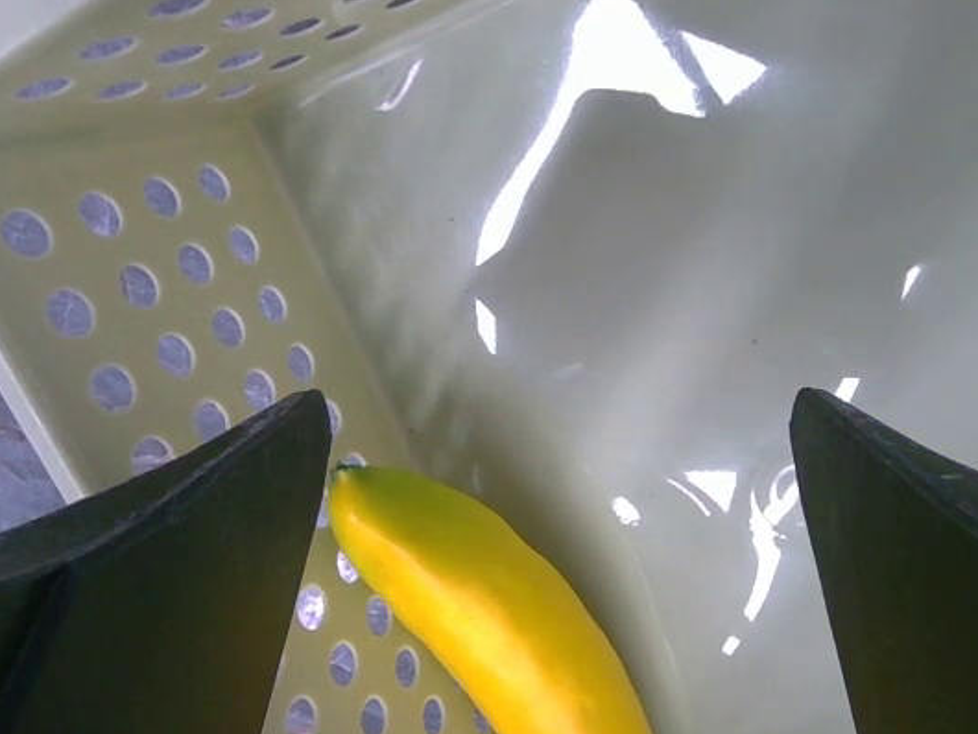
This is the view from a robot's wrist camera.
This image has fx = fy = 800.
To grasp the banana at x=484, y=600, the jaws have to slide left.
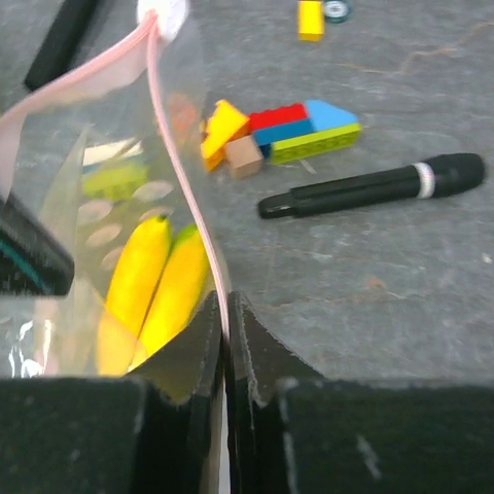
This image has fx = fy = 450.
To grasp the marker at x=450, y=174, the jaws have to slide right.
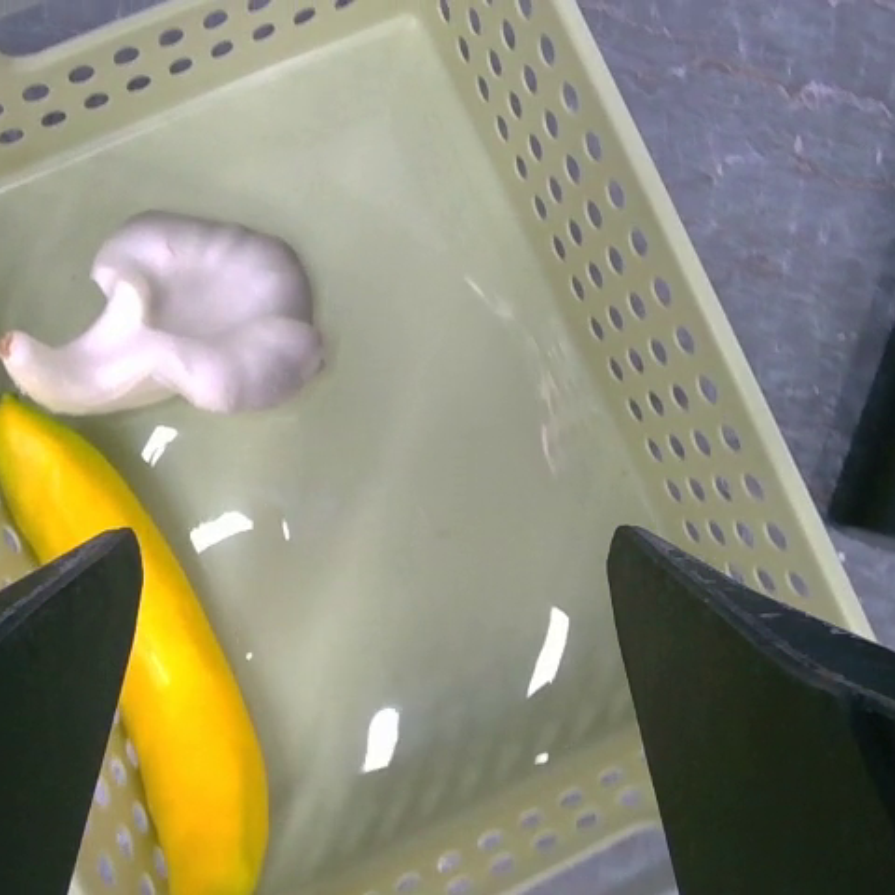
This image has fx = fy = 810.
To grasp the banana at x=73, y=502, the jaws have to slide left.
